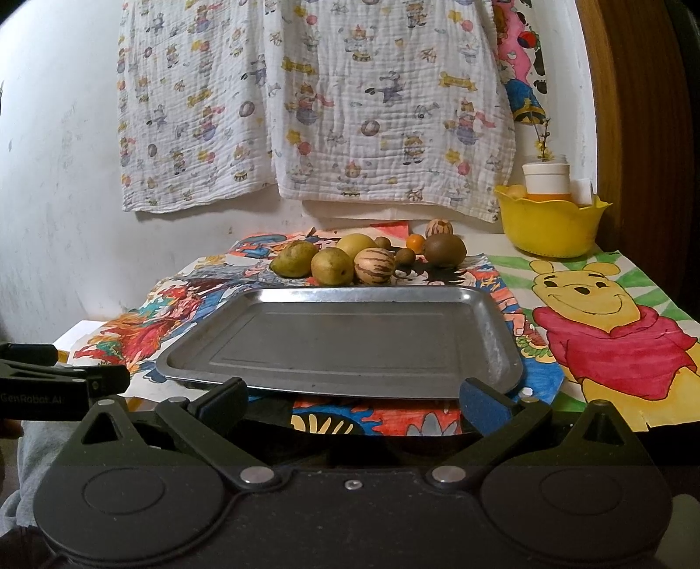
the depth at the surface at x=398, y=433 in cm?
19.1 cm from the camera.
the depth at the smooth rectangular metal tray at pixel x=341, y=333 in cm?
31.8 cm from the camera.
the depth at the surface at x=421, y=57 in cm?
47.7 cm from the camera.
